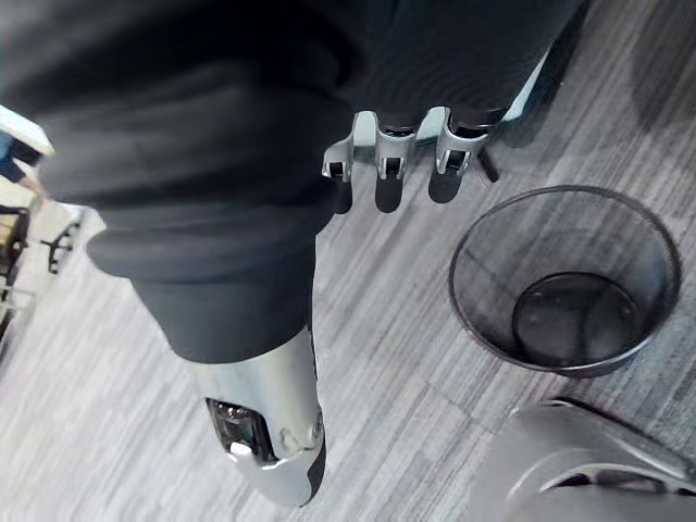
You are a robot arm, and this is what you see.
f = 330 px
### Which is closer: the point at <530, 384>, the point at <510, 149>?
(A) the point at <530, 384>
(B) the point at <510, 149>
(A) the point at <530, 384>

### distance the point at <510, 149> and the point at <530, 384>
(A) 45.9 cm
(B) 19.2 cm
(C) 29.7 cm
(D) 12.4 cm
(A) 45.9 cm

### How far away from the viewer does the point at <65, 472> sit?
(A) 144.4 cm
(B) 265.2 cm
(A) 144.4 cm

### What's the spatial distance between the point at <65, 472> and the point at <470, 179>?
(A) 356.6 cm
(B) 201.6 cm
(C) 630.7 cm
(B) 201.6 cm

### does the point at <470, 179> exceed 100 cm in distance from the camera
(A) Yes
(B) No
(B) No

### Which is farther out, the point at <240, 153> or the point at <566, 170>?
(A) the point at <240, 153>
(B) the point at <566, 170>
(B) the point at <566, 170>

